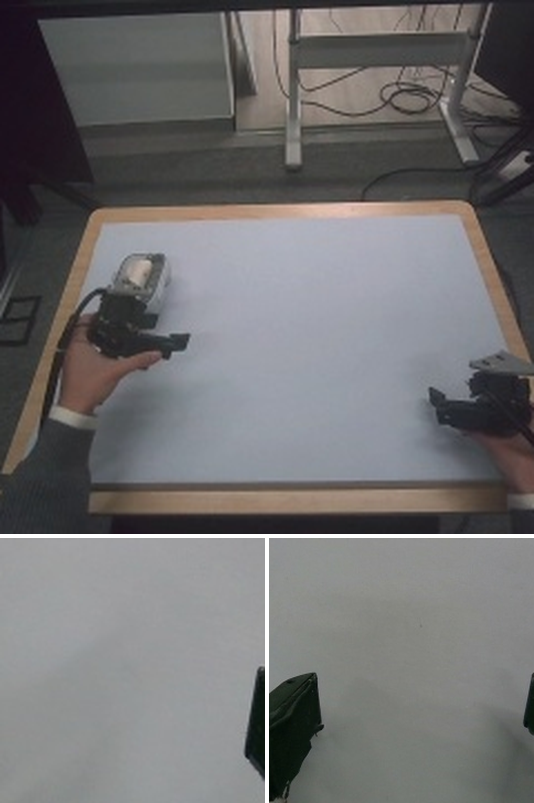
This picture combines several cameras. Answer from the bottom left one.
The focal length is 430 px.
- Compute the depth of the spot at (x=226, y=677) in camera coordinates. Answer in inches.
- roughly 8.3 inches
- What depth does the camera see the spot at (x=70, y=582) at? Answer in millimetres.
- roughly 213 millimetres
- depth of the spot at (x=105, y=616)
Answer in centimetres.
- roughly 20.9 centimetres
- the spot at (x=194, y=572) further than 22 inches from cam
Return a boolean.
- false
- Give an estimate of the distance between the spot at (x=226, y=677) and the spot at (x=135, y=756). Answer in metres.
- roughly 0.062 metres
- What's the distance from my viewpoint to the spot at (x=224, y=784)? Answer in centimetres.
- roughly 18.6 centimetres
